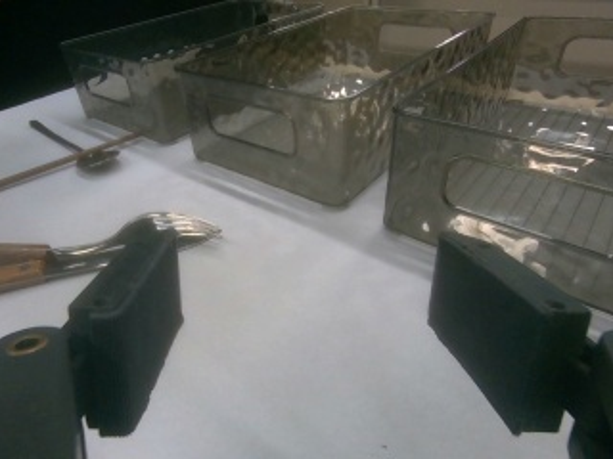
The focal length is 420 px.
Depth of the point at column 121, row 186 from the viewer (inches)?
The camera is 12.6 inches from the point at column 121, row 186.

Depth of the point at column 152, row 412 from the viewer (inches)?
The camera is 6.7 inches from the point at column 152, row 412.

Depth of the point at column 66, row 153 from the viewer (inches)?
The camera is 14.6 inches from the point at column 66, row 153.

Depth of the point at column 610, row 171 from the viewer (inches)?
The camera is 7.0 inches from the point at column 610, row 171.

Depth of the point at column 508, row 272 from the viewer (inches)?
The camera is 3.2 inches from the point at column 508, row 272.

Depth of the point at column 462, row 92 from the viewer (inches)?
The camera is 11.9 inches from the point at column 462, row 92.

